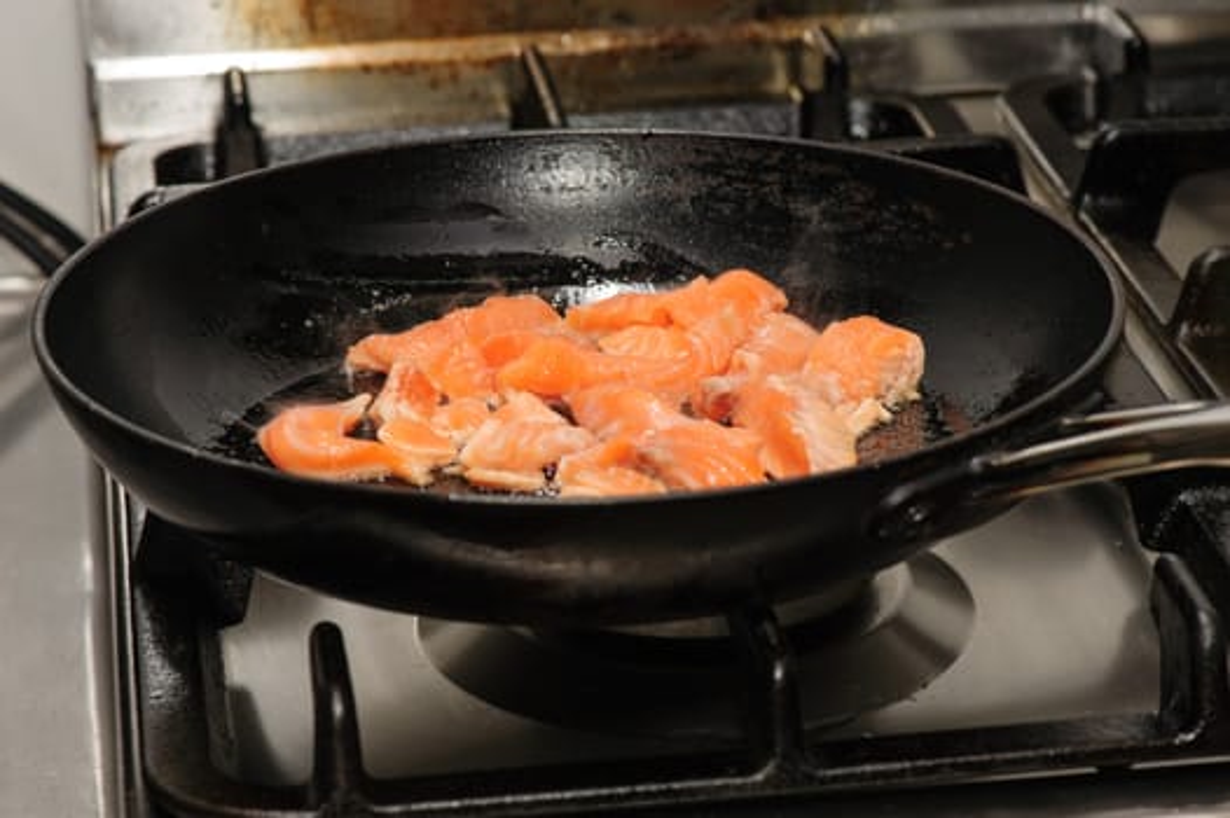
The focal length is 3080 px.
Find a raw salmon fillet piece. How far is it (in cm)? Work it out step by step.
Position in the image: (588, 370)
Opposite edges: (501, 368), (695, 372)
Size in pixels = √((695 - 501)² + (372 - 368)²) = 194 px
Real size ≈ 5.5 cm
Distance from the camera = focal length · real size / size in pixels = 3080 · 5.5 / 194 = 87.3 cm
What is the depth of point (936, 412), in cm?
86.4
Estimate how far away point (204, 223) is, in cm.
88.4
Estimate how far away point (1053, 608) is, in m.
0.823
